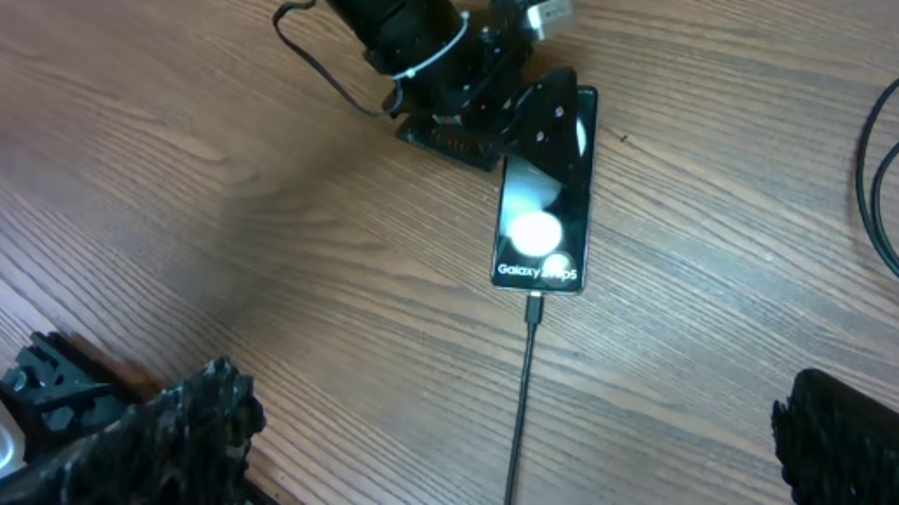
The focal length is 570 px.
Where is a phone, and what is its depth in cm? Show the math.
Location: (544, 208)
Endpoints: (503, 184), (589, 191)
Size in pixels = sqrt((589 - 503)**2 + (191 - 184)**2) = 86 px
Real size ~ 6.8 cm
Distance = focal length * real size / size in pixels = 570 * 6.8 / 86 = 45.1 cm
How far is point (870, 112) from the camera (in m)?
0.411
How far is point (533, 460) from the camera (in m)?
0.392
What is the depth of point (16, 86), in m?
0.580
